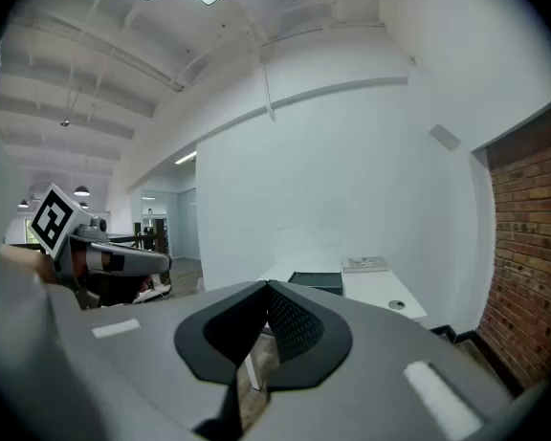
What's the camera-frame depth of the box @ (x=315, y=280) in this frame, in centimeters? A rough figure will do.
around 62 cm
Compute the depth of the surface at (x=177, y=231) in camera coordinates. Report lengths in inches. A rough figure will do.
around 161 in
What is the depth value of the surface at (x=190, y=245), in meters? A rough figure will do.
around 3.99 m
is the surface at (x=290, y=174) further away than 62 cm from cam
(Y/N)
Y
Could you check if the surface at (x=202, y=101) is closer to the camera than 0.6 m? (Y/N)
N
